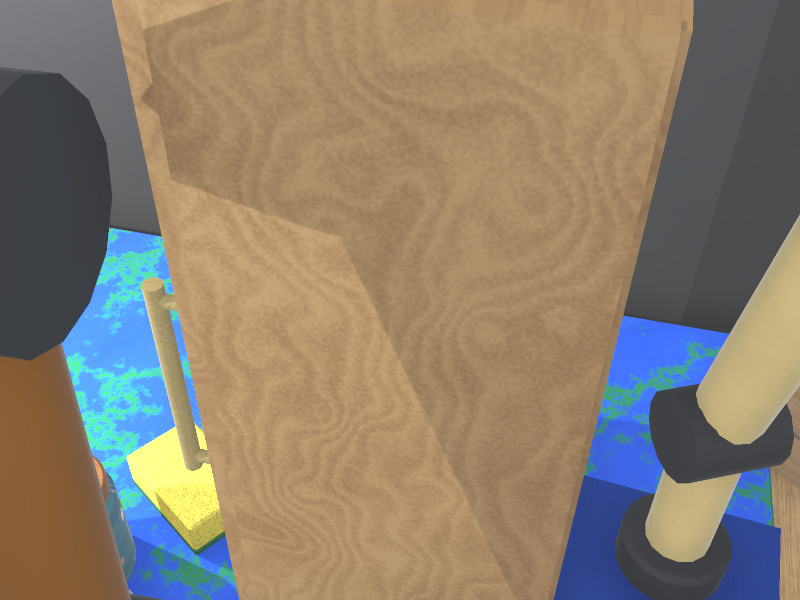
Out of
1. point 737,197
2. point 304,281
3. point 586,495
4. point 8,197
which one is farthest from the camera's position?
point 737,197

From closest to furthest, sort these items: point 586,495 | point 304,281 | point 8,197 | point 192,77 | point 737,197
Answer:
1. point 8,197
2. point 192,77
3. point 304,281
4. point 586,495
5. point 737,197

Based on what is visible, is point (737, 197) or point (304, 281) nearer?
point (304, 281)

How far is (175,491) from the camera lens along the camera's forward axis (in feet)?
2.260

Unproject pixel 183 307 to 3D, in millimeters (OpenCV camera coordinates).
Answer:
(-98, 3, 401)

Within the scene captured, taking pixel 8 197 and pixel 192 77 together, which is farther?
pixel 192 77

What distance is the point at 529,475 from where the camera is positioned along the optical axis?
0.404 metres

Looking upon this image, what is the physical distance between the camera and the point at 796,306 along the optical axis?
0.451m

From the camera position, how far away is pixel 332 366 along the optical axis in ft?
1.278

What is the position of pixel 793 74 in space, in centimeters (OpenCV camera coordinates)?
(32.0, -18.3, 71.9)

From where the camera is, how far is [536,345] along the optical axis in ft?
1.149

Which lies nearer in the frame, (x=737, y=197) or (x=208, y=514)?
(x=208, y=514)

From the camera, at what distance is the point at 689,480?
56.2 cm

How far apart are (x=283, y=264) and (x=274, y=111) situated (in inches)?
2.76

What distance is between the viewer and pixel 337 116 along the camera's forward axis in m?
0.304

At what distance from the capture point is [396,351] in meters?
0.373

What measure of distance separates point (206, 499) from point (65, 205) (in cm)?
42.6

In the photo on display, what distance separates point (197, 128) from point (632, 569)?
49.4 cm

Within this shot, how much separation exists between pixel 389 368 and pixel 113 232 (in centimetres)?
69.8

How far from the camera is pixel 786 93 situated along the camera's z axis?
2.396 feet

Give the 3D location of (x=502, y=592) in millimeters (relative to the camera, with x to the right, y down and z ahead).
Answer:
(55, 157, 473)

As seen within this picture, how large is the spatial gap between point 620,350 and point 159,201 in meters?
0.597

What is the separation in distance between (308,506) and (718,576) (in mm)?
344
